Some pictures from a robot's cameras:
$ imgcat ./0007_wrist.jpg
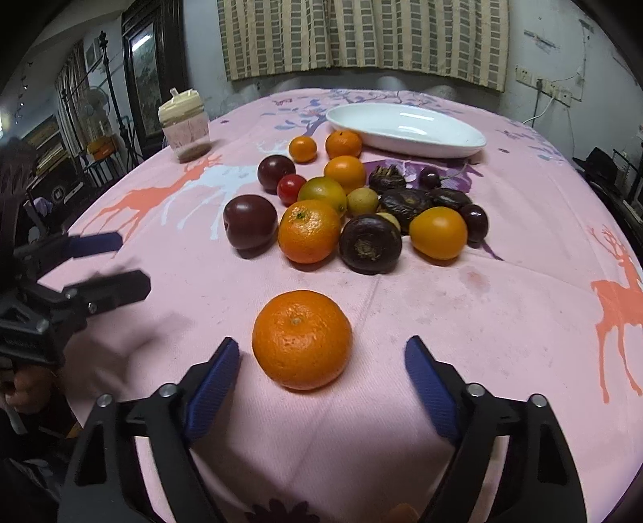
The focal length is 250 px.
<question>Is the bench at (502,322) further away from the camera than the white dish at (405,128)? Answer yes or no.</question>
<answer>no</answer>
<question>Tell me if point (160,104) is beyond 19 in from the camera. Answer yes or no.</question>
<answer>yes</answer>
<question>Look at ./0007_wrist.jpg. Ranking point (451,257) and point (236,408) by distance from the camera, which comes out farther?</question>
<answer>point (451,257)</answer>
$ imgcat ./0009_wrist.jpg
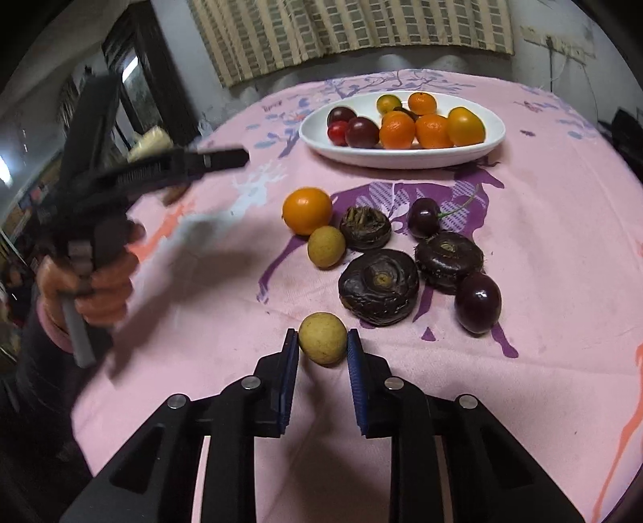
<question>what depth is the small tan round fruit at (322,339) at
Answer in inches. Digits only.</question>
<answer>4.6</answer>
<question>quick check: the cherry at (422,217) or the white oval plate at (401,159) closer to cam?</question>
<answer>cherry</answer>
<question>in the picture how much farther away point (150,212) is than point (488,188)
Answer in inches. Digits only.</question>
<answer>7.1</answer>
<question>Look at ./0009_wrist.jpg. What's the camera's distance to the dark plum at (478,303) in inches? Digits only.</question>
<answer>4.0</answer>
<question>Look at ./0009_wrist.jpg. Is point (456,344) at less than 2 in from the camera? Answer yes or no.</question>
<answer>no</answer>
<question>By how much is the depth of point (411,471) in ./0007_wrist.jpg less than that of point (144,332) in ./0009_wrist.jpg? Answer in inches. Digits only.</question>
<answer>4.2</answer>
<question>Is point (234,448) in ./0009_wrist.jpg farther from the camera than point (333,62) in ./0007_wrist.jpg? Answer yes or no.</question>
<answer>no</answer>
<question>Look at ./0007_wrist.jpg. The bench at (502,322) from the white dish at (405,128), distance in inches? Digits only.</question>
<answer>14.6</answer>
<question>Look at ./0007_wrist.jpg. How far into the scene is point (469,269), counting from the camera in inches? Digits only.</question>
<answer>6.0</answer>
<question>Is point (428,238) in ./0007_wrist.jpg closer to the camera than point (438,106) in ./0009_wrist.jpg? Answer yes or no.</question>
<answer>yes</answer>
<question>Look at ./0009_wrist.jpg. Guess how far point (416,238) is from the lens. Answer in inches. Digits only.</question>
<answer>6.5</answer>
